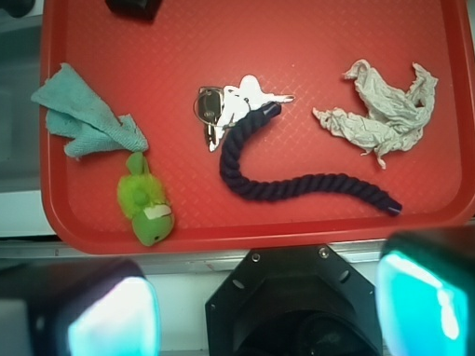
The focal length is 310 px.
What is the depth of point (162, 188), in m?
0.264
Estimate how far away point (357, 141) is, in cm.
27.2
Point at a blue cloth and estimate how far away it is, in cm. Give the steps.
Position in the image: (86, 118)
Opposite edges: (46, 83), (113, 150)
Size in pixels = √((113 − 46)² + (150 − 83)²) = 95 px
Real size ≈ 8.4 cm
Distance from the camera = focal length × real size ÷ size in pixels = 310 × 8.4 ÷ 95 = 27.4 cm
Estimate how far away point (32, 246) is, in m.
0.275
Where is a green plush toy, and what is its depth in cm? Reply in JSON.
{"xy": [144, 201], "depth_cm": 25.1}
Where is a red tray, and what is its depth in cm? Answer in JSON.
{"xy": [266, 33], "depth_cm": 28.1}
